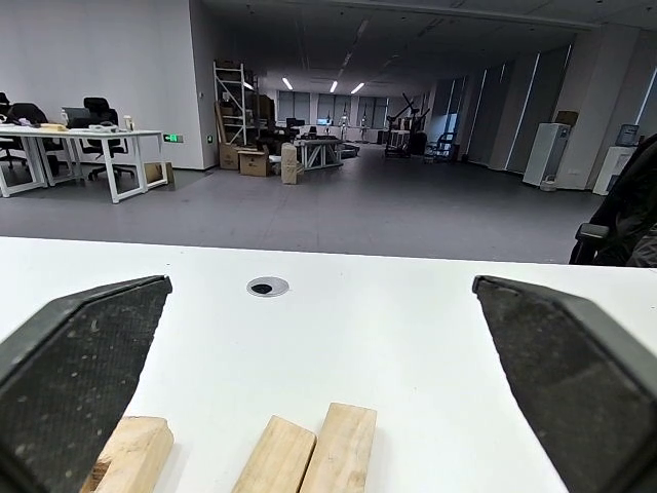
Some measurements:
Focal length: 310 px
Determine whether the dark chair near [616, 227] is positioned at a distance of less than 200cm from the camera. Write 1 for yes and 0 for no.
1
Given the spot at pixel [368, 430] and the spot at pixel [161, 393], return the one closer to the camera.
The spot at pixel [368, 430]
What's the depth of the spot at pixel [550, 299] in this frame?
About 6.6cm
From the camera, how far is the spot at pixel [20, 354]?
About 4.8cm
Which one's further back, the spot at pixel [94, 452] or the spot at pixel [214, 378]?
The spot at pixel [214, 378]
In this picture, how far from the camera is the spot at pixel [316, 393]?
About 27.3cm
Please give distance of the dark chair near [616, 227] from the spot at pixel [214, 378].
About 153.8cm
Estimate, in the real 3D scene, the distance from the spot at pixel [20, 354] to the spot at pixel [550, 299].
About 9.8cm
